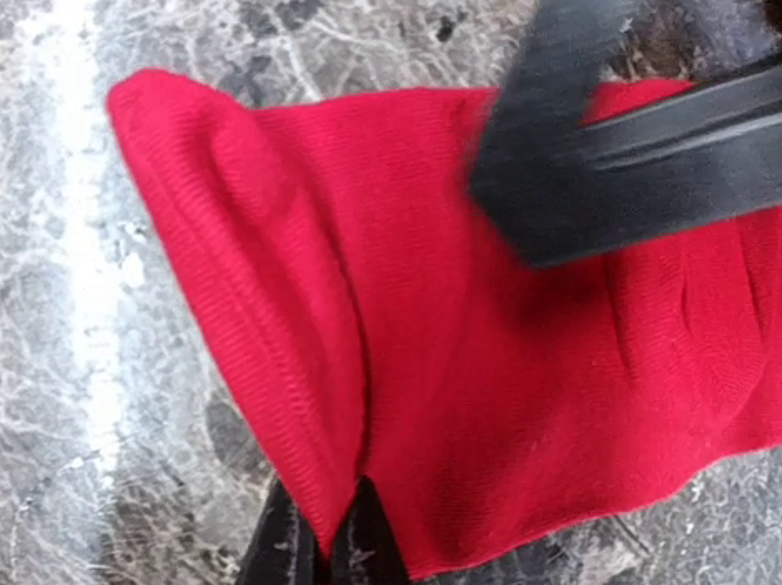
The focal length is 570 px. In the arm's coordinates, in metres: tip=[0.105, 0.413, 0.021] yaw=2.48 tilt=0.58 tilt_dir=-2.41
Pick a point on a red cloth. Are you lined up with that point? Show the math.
Red cloth: pixel (511, 401)
Where the gripper would land: (315, 483)
Gap right in the picture ≈ 0.033 m
Gap up in the picture ≈ 0.013 m
Picture right, in the arm's axes = (cos(yaw), sin(yaw)) = (cos(2.48), sin(2.48)) = (-0.789, 0.614)
Picture up, in the arm's axes = (-sin(yaw), cos(yaw)) = (-0.614, -0.789)
Move = gap right · picture right + gap up · picture up = 0.033 · (-0.789, 0.614) + 0.013 · (-0.614, -0.789) = (-0.034, 0.010) m
Target = tip + move = (0.105, 0.413) + (-0.034, 0.010) = (0.071, 0.423) m
Length of the move = √((-0.034)² + 0.010²) = 0.035 m
Lined up (within 0.02 m)? 0.035 ≥ 0.02, so no
